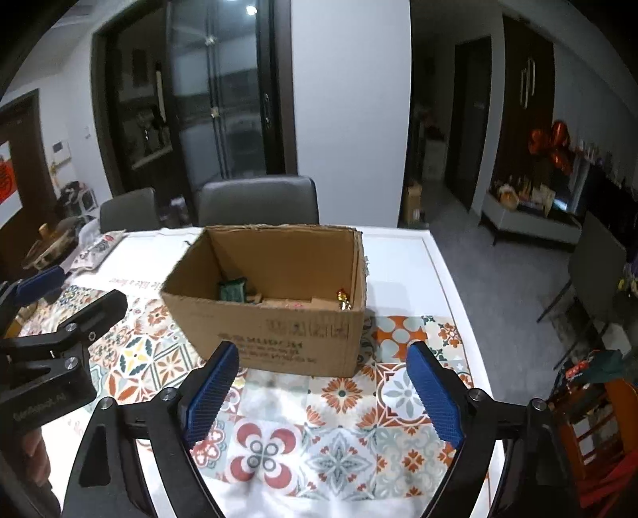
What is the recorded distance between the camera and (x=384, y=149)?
1.15 meters

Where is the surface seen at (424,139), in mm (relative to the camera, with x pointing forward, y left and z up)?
(2769, -1386, 1839)

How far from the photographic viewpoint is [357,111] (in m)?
1.03

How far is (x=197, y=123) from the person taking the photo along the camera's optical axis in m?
1.17

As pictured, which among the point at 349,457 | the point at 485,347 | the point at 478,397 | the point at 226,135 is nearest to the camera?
the point at 478,397

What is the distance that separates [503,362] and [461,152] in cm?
253.9

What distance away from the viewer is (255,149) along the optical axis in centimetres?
129.3

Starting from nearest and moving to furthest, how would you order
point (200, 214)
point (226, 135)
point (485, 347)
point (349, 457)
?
point (349, 457)
point (200, 214)
point (485, 347)
point (226, 135)

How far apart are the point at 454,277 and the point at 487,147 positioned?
1470 mm

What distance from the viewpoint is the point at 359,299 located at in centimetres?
25.6

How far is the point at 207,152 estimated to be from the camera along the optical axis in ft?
4.28

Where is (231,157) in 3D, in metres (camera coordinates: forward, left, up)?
(1.331, 0.564, 0.727)

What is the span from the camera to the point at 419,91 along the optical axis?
2.78m

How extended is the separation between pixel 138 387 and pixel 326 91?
4.352 feet

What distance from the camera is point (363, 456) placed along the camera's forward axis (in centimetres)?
23.2

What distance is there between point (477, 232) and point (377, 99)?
1666mm

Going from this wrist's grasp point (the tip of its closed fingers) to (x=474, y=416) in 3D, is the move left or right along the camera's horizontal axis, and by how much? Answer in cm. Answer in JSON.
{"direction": "right", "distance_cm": 4.9}

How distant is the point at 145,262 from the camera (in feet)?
1.78

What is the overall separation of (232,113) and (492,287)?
2.04 m

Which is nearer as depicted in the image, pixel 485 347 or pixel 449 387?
pixel 449 387

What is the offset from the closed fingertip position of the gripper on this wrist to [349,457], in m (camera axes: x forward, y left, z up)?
(0.103, -0.031, -0.181)

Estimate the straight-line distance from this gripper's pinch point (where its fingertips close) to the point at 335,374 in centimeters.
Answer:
20.5

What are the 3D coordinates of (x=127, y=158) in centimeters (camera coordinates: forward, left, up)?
(136.5, 159.3, 94.7)

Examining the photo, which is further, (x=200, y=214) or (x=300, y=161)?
(x=300, y=161)

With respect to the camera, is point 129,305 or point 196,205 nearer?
point 129,305

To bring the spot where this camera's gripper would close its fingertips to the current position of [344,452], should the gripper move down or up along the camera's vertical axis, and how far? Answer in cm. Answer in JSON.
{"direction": "down", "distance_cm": 17.6}

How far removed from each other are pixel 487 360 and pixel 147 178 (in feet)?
9.51
